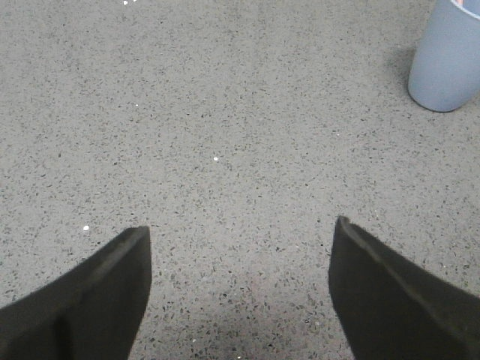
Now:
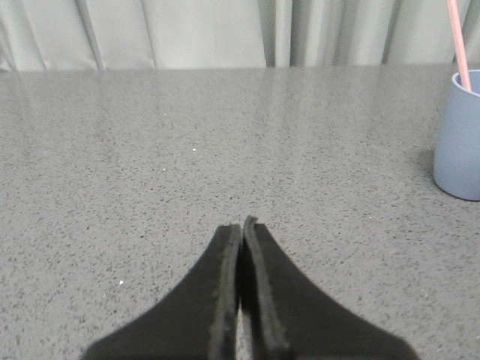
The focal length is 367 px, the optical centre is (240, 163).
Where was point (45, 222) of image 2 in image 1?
[15, 149]
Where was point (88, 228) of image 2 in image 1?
[60, 155]
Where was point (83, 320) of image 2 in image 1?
[71, 253]
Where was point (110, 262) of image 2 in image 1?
[88, 192]
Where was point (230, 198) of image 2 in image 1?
[202, 116]
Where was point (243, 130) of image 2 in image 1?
[214, 24]
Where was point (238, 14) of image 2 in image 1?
out of view
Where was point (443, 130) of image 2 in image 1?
[425, 41]
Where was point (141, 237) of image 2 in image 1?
[115, 164]
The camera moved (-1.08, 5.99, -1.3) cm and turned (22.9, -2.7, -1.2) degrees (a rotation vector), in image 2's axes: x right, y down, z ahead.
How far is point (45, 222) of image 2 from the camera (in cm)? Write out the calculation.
In image 1: (15, 149)
Lens distortion: small
With the camera's turn undone = (15, 149) rotated by (-22.9, 2.7, 1.2) degrees = (24, 295)
Disparity in y = 295 - 222 = 73 px
Pixels from centre = 295 - 163 = 132 px
Depth = (focal length * move down - pixels from centre * move ahead) / disparity = (367 * 5.99 - 132 * (-1.3)) / 73 = (2198.33 - (-171.6)) / 73 = 2369.93 / 73 = 32.5 cm
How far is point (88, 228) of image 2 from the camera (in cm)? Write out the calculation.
In image 1: (60, 155)
Lens distortion: small
With the camera's turn undone = (60, 155) rotated by (-22.9, 2.7, 1.2) degrees = (68, 303)
Disparity in y = 303 - 228 = 75 px
Pixels from centre = 303 - 163 = 140 px
Depth = (focal length * move down - pixels from centre * move ahead) / disparity = (367 * 5.99 - 140 * (-1.3)) / 75 = (2198.33 - (-182)) / 75 = 2380.33 / 75 = 31.7 cm
